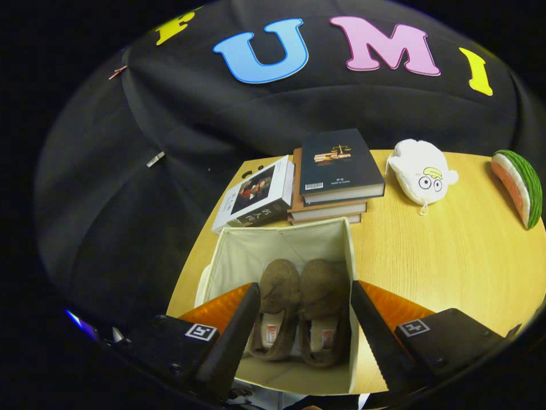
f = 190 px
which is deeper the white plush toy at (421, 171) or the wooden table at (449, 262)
the white plush toy

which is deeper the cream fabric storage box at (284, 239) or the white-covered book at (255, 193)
the white-covered book

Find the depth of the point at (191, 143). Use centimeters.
78.3cm

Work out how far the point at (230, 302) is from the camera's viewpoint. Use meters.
0.116m

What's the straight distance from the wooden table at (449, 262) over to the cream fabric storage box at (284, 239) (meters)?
0.339m

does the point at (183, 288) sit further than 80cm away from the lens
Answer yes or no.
no

